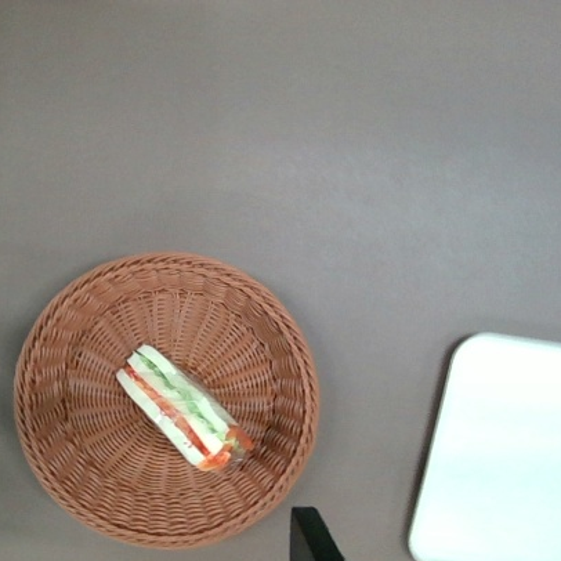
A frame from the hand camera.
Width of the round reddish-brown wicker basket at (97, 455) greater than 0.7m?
No.
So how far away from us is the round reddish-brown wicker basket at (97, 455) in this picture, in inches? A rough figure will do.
Close to 22in.
